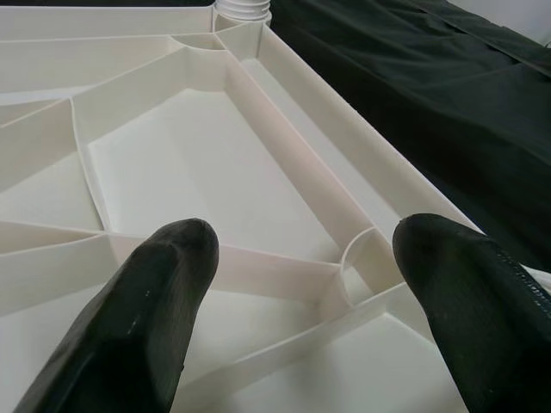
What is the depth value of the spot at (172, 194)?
About 19.9 cm.
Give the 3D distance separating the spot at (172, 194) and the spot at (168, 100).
About 9.5 cm apart.
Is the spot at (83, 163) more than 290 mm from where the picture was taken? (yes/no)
No
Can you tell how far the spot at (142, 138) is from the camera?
Around 22.6 cm.
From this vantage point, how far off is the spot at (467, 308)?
It's about 7.1 cm away.
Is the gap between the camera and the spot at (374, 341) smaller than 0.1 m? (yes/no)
No
